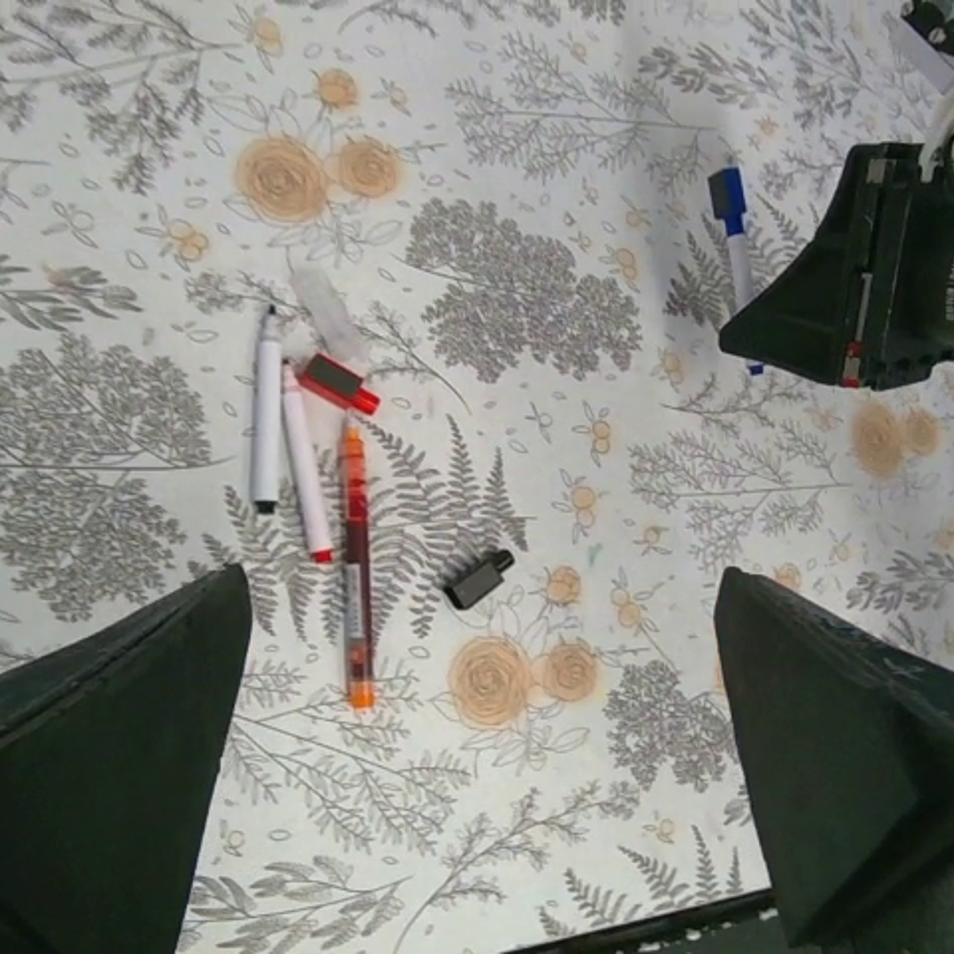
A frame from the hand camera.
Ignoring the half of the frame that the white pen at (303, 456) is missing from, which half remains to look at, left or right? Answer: Left.
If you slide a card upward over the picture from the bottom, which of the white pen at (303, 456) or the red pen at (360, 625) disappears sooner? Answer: The red pen.
